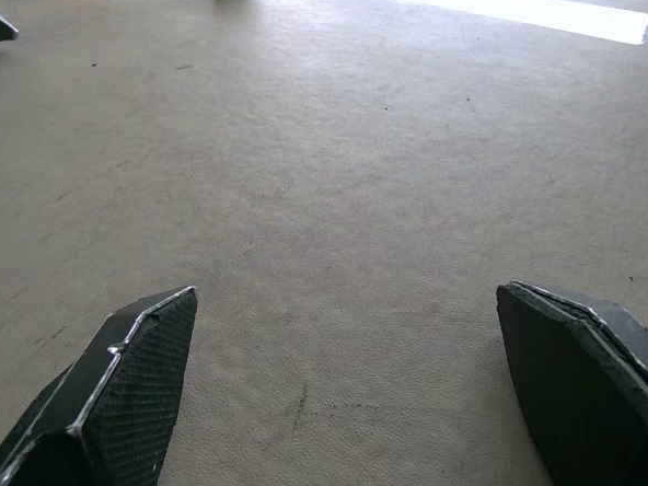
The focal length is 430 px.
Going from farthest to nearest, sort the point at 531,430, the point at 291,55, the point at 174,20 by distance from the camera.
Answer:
the point at 174,20 > the point at 291,55 > the point at 531,430

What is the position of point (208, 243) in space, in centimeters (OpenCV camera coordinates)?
(-3.5, 0.0, 13.0)

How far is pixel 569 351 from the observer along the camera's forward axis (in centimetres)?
7.1

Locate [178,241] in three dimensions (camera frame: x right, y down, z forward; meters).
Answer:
(-0.044, 0.000, 0.131)

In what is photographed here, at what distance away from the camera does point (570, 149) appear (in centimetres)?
16.3

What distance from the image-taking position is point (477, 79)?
0.689 ft

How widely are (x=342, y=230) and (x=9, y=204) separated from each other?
115mm

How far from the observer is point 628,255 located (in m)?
0.122

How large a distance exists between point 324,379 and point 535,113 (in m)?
0.150

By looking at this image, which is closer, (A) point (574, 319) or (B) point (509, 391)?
(A) point (574, 319)

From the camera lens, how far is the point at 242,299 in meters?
0.114

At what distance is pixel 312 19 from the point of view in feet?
0.941

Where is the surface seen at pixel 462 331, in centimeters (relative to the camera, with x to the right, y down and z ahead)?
(3.3, 2.1, 10.6)

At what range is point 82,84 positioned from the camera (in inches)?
8.64

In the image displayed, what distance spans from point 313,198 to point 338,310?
0.047m

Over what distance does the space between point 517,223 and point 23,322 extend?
0.140m

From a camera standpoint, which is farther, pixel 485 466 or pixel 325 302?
pixel 325 302

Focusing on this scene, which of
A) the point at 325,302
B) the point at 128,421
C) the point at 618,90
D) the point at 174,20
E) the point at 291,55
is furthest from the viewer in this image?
the point at 174,20

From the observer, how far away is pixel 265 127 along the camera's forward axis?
18.2 centimetres

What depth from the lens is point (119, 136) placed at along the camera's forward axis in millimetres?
179

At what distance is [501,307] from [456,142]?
89mm

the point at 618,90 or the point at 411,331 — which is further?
the point at 618,90

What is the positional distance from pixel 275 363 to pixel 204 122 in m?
0.124
